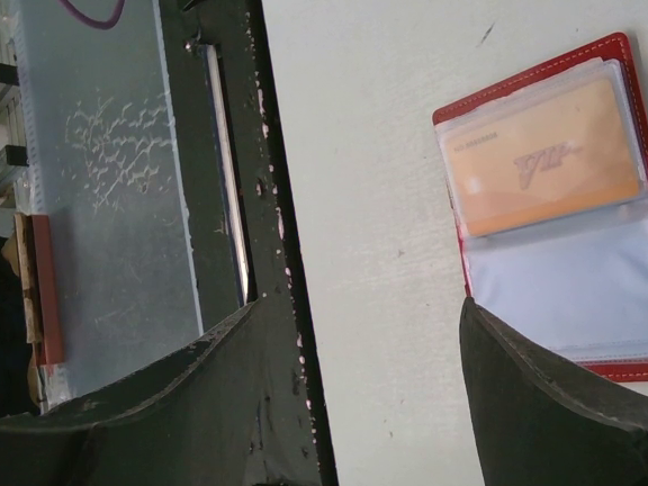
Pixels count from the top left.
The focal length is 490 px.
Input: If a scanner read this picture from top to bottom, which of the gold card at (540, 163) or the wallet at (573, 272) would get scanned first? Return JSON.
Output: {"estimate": "the gold card"}
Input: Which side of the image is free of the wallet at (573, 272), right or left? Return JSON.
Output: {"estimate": "left"}
